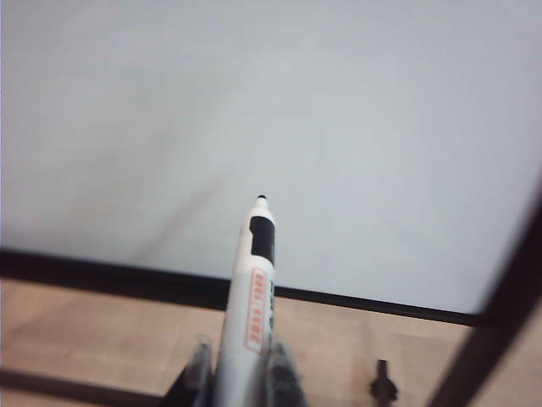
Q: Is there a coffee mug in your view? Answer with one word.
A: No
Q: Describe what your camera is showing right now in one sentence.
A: A white marker with a black band and red printing is held with its tip pointing toward a pale whiteboard-like panel with a dark edge, with a light brown surface beyond it.
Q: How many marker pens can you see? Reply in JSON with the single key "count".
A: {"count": 1}
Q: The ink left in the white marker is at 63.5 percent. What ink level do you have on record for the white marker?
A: 63.5 percent
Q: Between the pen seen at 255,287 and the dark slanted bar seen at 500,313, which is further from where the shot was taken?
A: Of the dark slanted bar seen at 500,313 and the pen seen at 255,287, the camera is farther from the dark slanted bar.
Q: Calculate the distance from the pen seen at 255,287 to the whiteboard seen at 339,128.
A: Measured in 3D, the distance from the pen seen at 255,287 to the whiteboard seen at 339,128 is 6.5 inches.
